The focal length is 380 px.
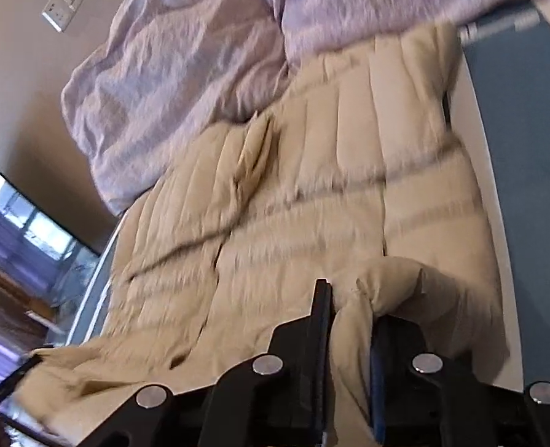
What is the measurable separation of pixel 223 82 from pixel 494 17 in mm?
418

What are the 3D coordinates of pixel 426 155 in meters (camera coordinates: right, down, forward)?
(0.105, -0.048, 0.248)

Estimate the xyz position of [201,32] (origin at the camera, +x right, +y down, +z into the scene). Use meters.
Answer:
(-0.127, -0.296, 0.545)

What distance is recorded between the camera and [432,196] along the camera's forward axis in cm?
23.0

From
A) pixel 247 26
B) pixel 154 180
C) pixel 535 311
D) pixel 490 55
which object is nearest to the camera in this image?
pixel 535 311

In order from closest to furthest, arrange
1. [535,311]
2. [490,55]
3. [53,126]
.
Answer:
[535,311] → [490,55] → [53,126]

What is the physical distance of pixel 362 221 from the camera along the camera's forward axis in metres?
0.268

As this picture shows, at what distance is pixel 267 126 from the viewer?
0.414 metres

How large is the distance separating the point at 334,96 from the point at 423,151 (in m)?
0.173

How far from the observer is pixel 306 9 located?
0.466m

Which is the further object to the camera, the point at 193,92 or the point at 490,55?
the point at 193,92

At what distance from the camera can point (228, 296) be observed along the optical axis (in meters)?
0.331

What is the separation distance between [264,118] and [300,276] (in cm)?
21.0

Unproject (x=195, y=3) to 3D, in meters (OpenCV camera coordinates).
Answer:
(-0.145, -0.350, 0.540)

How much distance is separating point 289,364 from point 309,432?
1.9 cm

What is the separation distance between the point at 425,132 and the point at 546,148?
0.297 feet

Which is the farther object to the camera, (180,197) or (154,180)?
(154,180)

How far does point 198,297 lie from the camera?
364 mm

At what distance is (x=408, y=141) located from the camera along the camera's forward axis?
26.2cm

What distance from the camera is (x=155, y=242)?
1.543 feet

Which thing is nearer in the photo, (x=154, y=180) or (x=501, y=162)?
(x=501, y=162)

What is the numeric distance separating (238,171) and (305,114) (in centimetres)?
10.4

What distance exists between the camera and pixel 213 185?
0.426 m
